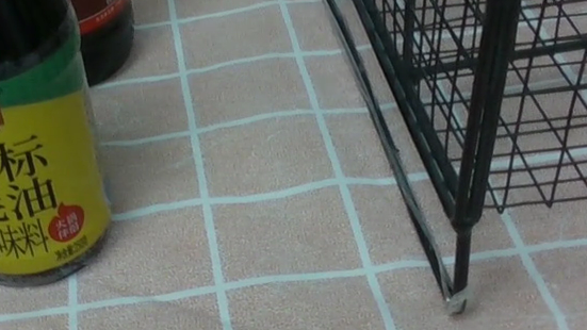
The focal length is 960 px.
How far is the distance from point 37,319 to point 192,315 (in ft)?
0.166

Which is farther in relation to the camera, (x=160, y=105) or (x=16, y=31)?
(x=160, y=105)

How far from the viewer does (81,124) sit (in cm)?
28.8

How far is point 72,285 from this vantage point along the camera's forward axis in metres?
0.315

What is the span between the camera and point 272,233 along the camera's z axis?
0.332 metres

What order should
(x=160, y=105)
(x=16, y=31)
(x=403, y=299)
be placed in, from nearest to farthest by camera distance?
(x=16, y=31), (x=403, y=299), (x=160, y=105)

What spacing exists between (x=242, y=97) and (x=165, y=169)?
5.1cm

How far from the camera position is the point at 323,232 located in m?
0.332

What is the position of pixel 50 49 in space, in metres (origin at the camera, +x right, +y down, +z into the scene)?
(-0.067, -0.032, 0.262)

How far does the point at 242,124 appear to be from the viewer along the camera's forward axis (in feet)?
1.232

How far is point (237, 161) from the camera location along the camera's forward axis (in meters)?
0.360

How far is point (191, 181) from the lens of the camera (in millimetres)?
351

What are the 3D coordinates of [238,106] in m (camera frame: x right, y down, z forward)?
(-0.022, -0.023, 0.384)

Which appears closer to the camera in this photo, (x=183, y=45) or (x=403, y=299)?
(x=403, y=299)

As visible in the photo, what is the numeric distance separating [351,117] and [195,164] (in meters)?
0.064

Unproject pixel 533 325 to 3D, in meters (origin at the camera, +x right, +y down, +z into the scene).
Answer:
(0.071, 0.048, 0.303)

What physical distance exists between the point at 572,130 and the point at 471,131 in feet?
0.390

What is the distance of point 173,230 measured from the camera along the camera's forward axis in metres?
0.333

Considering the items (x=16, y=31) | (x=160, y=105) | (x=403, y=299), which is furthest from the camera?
(x=160, y=105)

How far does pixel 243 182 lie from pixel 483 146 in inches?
4.41

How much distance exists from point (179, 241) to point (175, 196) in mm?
22

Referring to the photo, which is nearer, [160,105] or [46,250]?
[46,250]

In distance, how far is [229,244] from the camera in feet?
1.078
